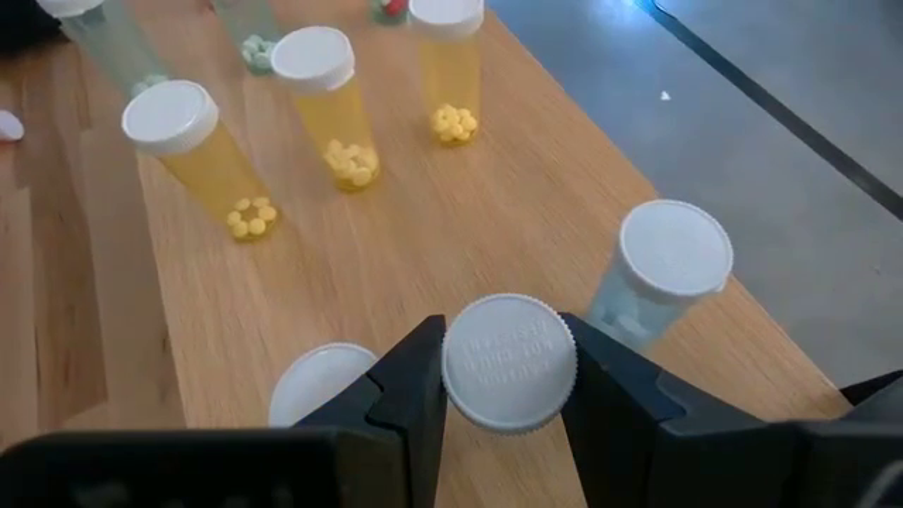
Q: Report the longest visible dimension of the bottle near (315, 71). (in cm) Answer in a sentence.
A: The overall length of the bottle near (315, 71) works out to 6.4 cm.
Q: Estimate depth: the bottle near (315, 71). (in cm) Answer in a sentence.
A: The camera is separated from the bottle near (315, 71) by 14.5 cm.
